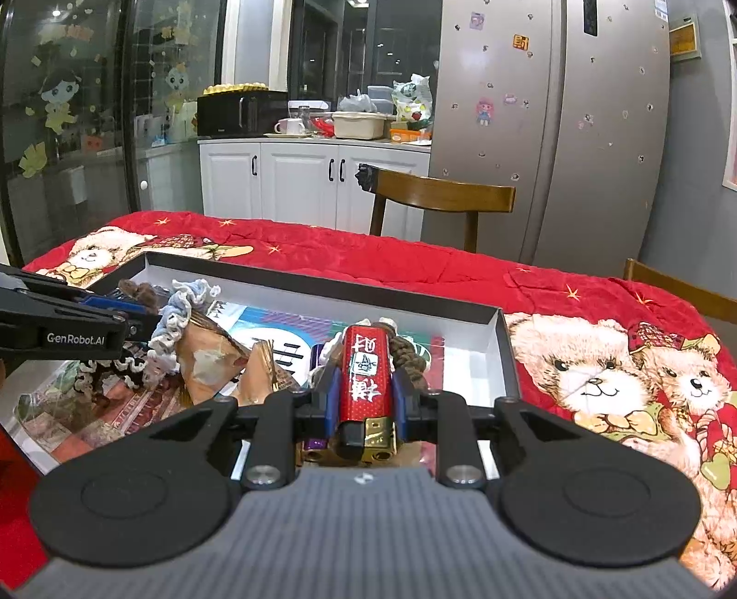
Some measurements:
Distance of the spot at x=194, y=378 from the lens?
Answer: about 17.5 cm
What's the depth of the spot at x=308, y=44 in this frame?
Answer: about 178.0 cm
Work out how far the spot at x=283, y=205 is from the camera's viewpoint.
Answer: about 176.6 cm
The spot at x=384, y=501 closer than the spot at x=561, y=169?
Answer: yes
